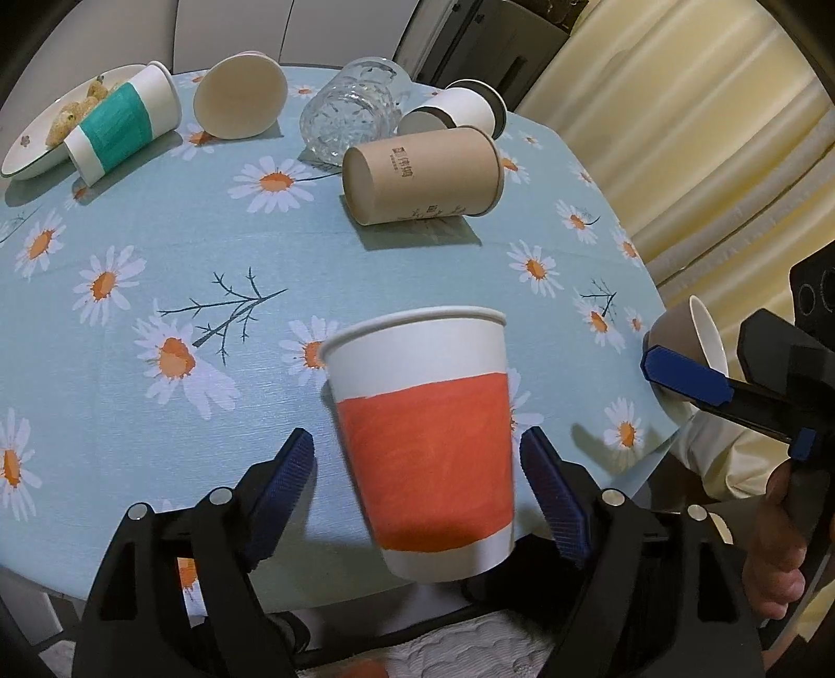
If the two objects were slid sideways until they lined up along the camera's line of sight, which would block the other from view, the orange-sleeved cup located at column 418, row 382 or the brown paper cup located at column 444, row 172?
the orange-sleeved cup
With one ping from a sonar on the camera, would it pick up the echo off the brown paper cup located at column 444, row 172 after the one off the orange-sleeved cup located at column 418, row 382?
yes
